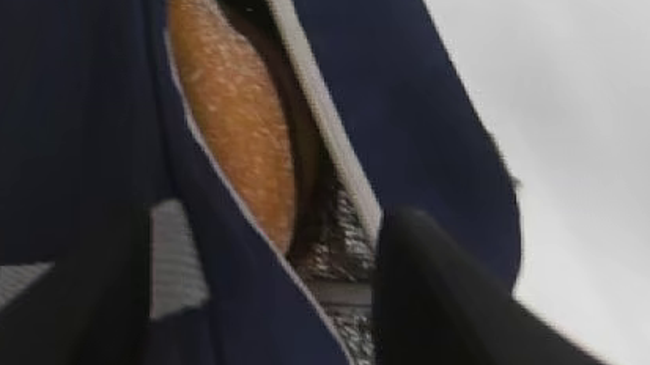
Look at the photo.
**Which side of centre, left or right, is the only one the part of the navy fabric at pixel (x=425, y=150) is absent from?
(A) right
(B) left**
B

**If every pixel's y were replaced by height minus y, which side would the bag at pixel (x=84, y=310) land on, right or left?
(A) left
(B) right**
A

